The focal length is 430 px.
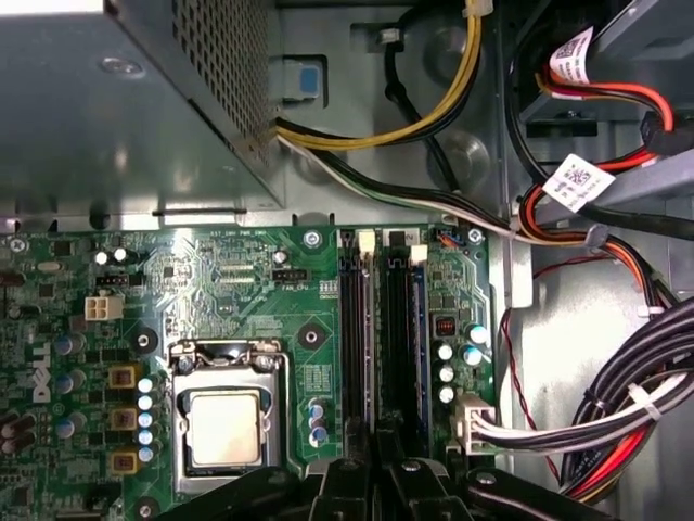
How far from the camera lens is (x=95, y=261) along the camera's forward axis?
18.0cm

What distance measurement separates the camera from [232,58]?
11.2 centimetres

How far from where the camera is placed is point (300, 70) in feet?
0.677

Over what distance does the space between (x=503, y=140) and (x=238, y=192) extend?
0.126 metres

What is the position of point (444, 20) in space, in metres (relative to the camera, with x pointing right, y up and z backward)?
(0.048, 0.120, -0.207)

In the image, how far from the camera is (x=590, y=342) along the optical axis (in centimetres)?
20.7

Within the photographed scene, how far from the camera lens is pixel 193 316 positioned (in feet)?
0.631

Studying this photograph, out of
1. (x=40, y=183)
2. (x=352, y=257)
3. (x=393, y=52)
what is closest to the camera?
(x=40, y=183)

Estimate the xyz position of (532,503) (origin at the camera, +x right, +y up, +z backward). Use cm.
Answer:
(3.8, -4.8, -8.6)

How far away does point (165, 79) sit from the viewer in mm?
69

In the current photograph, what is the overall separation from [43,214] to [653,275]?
0.854ft

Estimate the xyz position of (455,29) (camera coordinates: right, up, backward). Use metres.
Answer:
(0.054, 0.115, -0.207)

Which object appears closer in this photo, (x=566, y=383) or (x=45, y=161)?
(x=45, y=161)

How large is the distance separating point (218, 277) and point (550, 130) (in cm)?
16.8

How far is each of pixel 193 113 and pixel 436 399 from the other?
0.489 feet

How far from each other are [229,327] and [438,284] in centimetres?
9.5

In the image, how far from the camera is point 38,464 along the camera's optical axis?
0.622 ft

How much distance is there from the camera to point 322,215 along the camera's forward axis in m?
0.204

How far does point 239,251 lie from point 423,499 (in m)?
0.136

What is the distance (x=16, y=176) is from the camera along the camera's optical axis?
130mm

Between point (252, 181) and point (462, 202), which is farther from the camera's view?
point (462, 202)

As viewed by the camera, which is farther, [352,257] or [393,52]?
[393,52]

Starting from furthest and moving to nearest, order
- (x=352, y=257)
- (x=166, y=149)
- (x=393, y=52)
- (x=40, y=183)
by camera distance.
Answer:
(x=393, y=52) → (x=352, y=257) → (x=40, y=183) → (x=166, y=149)
